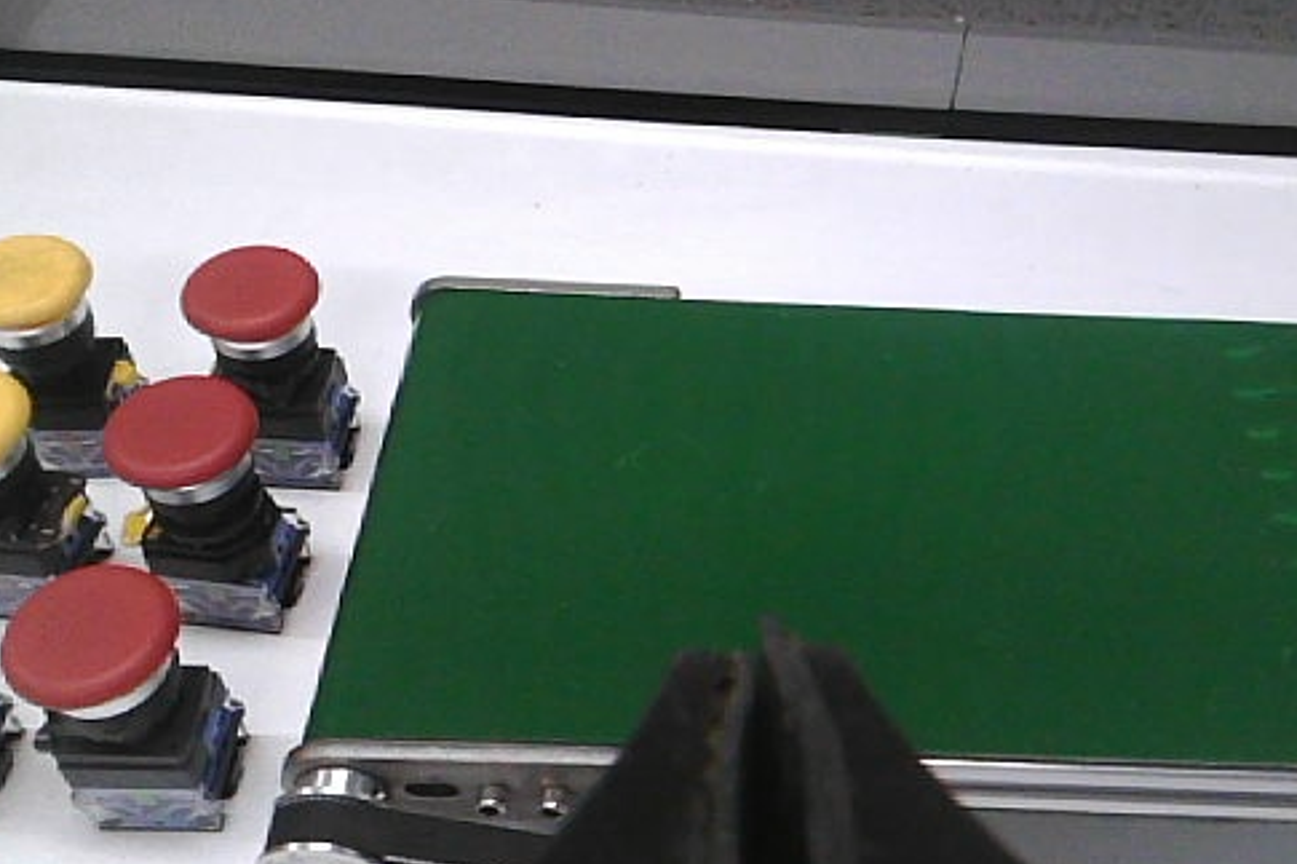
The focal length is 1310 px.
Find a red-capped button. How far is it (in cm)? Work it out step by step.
Pixel: (250, 292)
Endpoints: (183, 294), (316, 294)
Size in pixels = 316 - 183 = 133 px
Real size: about 3.7 cm
Distance = focal length * real size / size in pixels = 1310 * 3.7 / 133 = 36.4 cm
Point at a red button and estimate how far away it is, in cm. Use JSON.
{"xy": [185, 432], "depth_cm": 33.8}
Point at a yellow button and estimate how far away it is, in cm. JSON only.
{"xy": [25, 279], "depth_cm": 37.2}
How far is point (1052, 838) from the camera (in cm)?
35.1
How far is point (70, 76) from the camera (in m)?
0.568
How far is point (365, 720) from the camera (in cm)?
29.3
